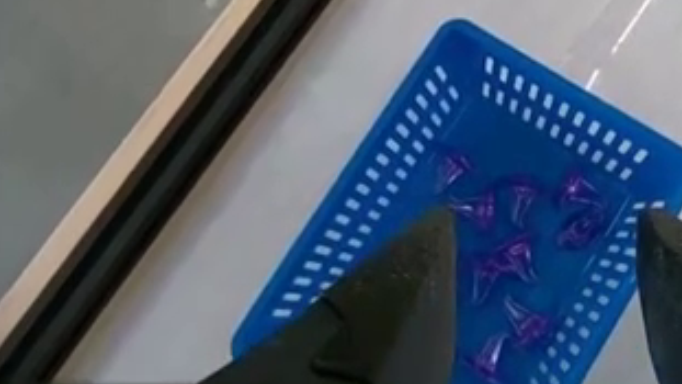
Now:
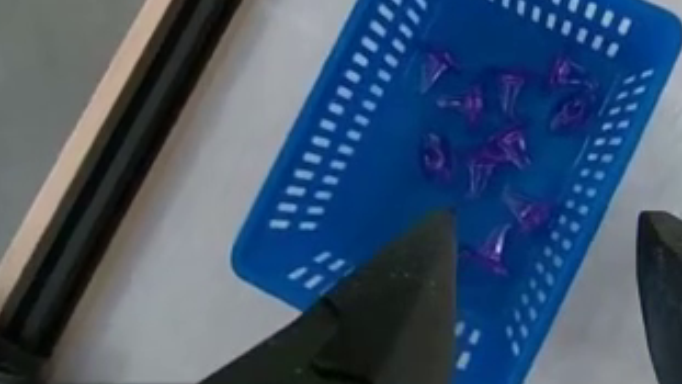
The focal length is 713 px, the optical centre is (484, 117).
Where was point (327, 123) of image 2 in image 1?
[342, 218]
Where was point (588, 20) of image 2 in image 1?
[606, 145]
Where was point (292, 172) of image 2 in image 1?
[303, 263]
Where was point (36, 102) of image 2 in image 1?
[35, 130]
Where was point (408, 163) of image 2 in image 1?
hidden
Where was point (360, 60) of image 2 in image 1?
[382, 159]
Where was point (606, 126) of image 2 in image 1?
[612, 248]
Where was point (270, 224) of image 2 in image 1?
[274, 313]
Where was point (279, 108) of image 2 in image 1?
[293, 191]
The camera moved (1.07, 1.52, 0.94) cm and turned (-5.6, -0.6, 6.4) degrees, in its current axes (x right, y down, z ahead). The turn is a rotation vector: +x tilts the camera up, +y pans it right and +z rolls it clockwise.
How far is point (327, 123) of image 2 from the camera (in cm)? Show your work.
Same point in image 1: (342, 218)
Lens distortion: small
Without the rotation = (342, 218) rotated by (5.6, 0.6, -6.4) degrees = (359, 162)
Disparity in y = 162 − 123 = 39 px
Pixels from centre = 162 − 117 = 45 px
Depth = (focal length × move down − pixels from centre × move ahead) / disparity = (713 × 1.52 − 45 × 0.94) / 39 = (1083.76 − 42.3) / 39 = 1041.46 / 39 = 26.7 cm
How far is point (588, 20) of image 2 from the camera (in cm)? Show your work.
Same point in image 1: (606, 145)
Lens distortion: small
Without the rotation = (606, 145) rotated by (5.6, 0.6, -6.4) degrees = (612, 61)
Disparity in y = 61 − 20 = 41 px
Pixels from centre = 61 − 117 = -56 px
Depth = (focal length × move down − pixels from centre × move ahead) / disparity = (713 × 1.52 − (-56) × 0.94) / 41 = (1083.76 − (-52.64)) / 41 = 1136.4 / 41 = 27.7 cm
